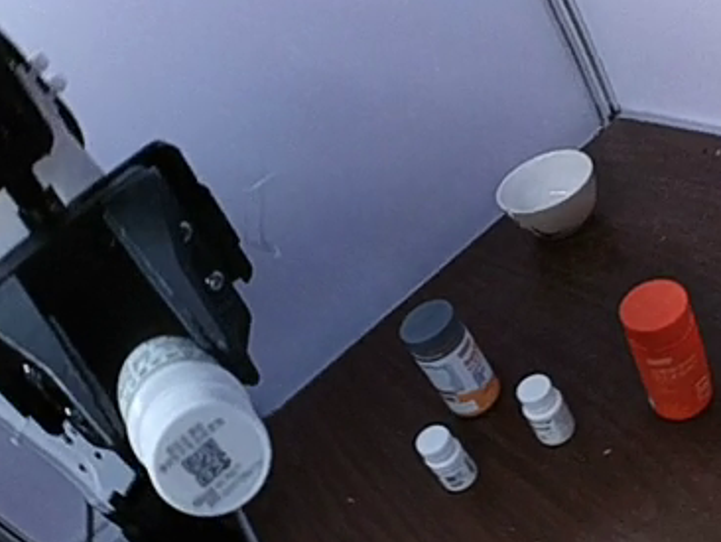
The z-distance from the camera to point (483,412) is 60cm.
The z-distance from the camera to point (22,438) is 52cm.
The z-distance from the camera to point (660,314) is 43cm.
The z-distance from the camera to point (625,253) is 66cm.
